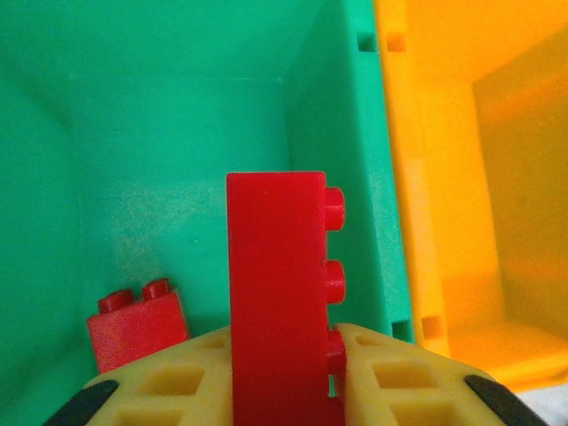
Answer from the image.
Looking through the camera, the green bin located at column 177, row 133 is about sixteen centimetres away.
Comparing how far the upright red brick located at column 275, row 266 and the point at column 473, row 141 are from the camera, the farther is the point at column 473, row 141.
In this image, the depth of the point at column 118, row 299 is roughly thirteen centimetres.
